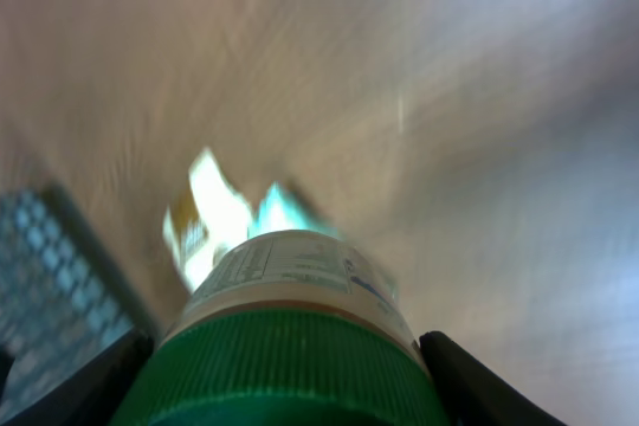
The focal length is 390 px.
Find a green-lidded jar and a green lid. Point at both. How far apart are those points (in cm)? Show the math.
Green-lidded jar: pixel (288, 350), depth ≈ 6.4 cm
Green lid: pixel (269, 366), depth ≈ 6.0 cm
Difference across the image ≈ 0.3 cm
Depth difference = 6.4 − 6.0 = 0.4 cm
Total distance = √(difference across the image² + depth difference²) = √(0.3² + 0.4²) = 0.5 cm
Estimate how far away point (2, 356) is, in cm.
30.9
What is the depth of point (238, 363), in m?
0.06
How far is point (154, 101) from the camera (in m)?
0.37
